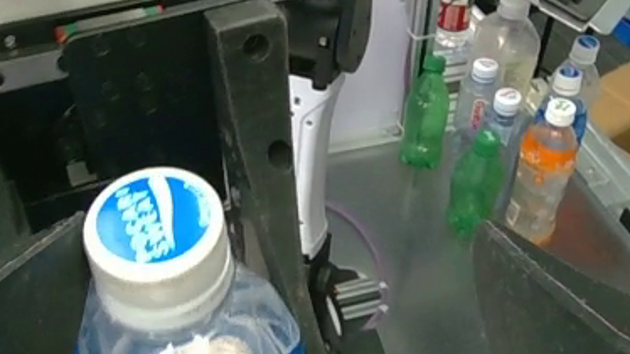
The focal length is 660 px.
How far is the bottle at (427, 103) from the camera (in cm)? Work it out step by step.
True size ≈ 16.3 cm
Edge pixels: (418, 167), (435, 56)
Size in pixels = √((435 − 418)² + (167 − 56)²) = 112 px
Distance = focal length × true size / size in pixels = 660 × 16.3 / 112 = 96.1 cm
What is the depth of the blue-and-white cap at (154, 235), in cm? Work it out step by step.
True size ≈ 3.5 cm
Edge pixels: (143, 171), (171, 327)
Size in pixels = √((171 − 143)² + (327 − 171)²) = 158 px
Distance = focal length × true size / size in pixels = 660 × 3.5 / 158 = 14.6 cm
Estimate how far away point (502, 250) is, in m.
0.13
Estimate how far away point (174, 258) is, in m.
0.14
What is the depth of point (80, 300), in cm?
14.3
